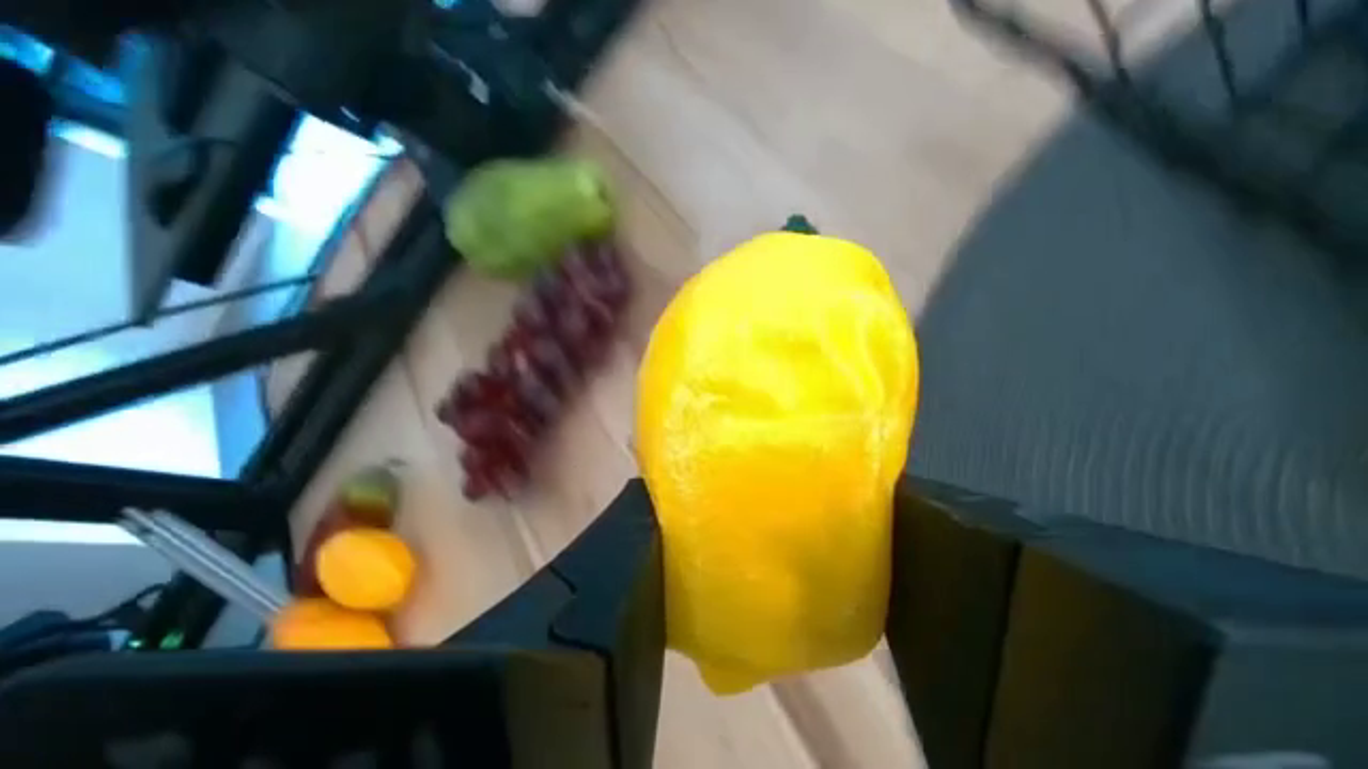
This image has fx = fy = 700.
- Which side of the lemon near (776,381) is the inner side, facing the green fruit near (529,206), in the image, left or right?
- left
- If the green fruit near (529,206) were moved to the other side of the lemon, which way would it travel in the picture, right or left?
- right
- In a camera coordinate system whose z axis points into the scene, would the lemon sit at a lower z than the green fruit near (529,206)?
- yes
